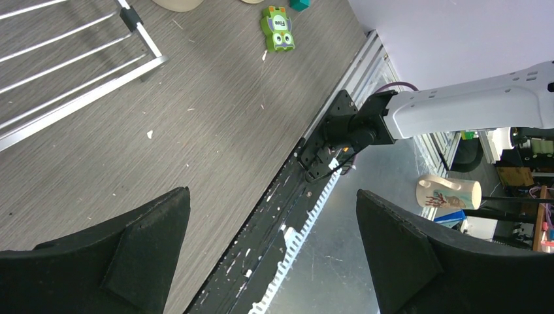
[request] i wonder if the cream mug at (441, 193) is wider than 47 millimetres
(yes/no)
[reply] yes
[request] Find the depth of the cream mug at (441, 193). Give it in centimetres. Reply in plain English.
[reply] Relative to the camera, the cream mug at (441, 193) sits at a depth of 76.8 centimetres.
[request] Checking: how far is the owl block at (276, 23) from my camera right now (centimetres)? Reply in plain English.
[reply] Looking through the camera, the owl block at (276, 23) is about 46.5 centimetres away.
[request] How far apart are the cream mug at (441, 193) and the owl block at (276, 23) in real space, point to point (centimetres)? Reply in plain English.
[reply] As the crow flies, the cream mug at (441, 193) to the owl block at (276, 23) is 63.0 centimetres.
